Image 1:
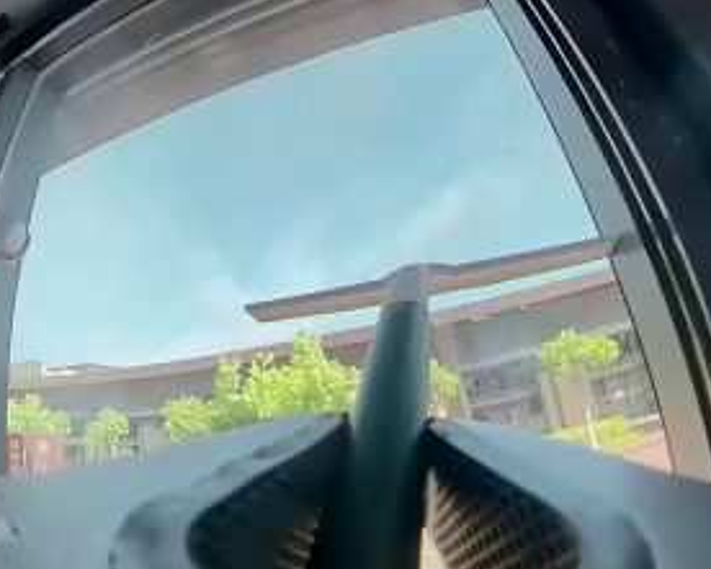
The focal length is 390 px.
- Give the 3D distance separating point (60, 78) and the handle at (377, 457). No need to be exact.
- 77cm
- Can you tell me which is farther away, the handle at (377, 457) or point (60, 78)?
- Point (60, 78)
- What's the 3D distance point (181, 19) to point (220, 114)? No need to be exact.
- 20cm
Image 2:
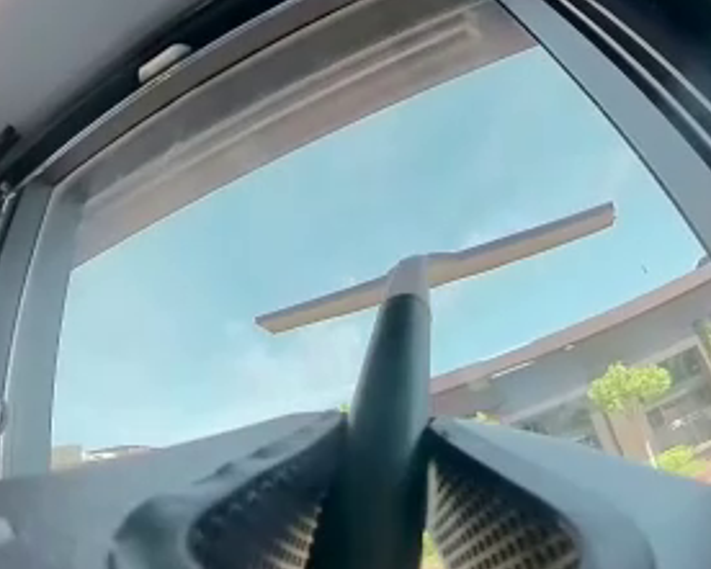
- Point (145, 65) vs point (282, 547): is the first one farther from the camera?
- Yes
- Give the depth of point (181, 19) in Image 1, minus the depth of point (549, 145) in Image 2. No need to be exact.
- 19cm
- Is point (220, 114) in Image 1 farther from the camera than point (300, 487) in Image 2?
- Yes
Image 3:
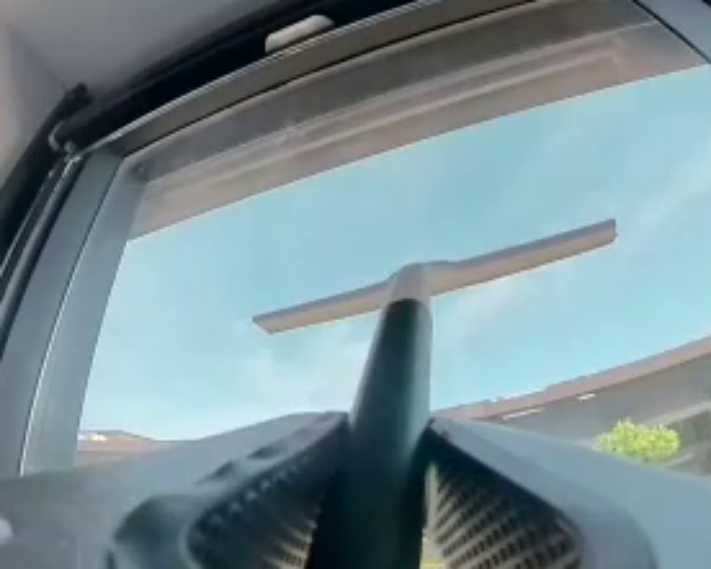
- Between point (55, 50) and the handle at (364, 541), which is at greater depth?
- Point (55, 50)
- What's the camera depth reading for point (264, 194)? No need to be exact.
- 44cm
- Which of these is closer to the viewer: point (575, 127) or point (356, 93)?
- Point (575, 127)
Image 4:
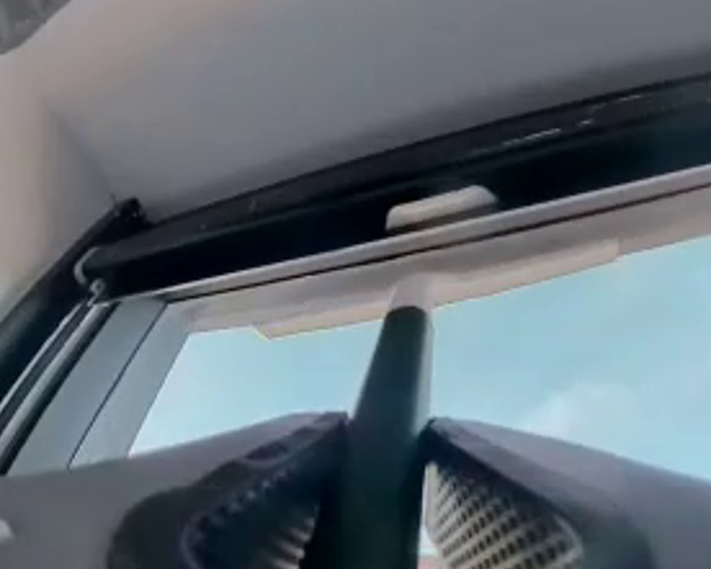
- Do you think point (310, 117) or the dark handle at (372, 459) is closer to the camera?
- The dark handle at (372, 459)
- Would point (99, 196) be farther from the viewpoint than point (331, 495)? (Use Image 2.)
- Yes
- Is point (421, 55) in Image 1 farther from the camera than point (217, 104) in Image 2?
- No
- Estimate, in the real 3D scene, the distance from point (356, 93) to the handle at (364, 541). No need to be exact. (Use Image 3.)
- 44cm
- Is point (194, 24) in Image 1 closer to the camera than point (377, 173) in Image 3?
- No
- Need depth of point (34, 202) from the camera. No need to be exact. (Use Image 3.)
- 41cm
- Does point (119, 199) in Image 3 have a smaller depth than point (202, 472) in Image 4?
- No
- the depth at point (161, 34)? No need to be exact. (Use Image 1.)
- 48cm
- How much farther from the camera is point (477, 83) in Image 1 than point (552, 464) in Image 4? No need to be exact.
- 25cm
